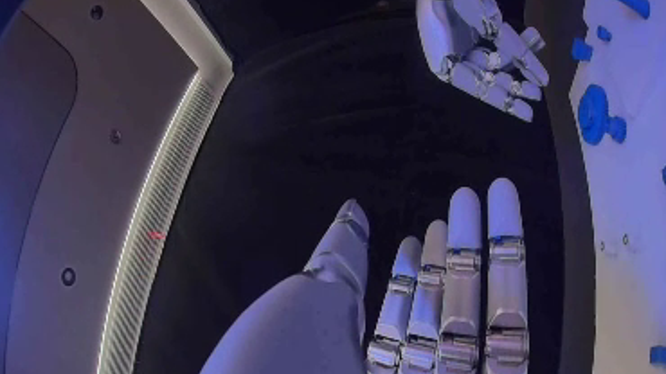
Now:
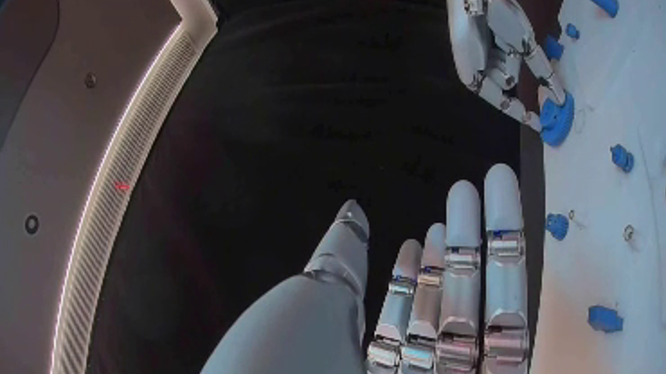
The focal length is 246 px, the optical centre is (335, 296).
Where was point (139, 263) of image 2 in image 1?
[175, 310]
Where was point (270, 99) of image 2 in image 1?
[293, 137]
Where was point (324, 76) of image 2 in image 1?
[345, 106]
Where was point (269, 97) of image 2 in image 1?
[291, 135]
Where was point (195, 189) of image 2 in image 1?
[226, 235]
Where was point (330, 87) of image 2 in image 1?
[351, 117]
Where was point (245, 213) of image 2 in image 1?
[278, 256]
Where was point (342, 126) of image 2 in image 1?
[369, 157]
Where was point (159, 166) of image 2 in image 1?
[189, 213]
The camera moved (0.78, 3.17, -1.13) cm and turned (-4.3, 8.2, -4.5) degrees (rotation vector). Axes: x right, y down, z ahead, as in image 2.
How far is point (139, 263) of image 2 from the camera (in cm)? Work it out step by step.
Match in image 1: (175, 310)
Lens distortion: too large to triangulate
Depth by eye ≈ 76.9 cm
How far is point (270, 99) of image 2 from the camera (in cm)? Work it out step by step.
Match in image 1: (293, 137)
Lens distortion: too large to triangulate
Depth by eye ≈ 73.1 cm
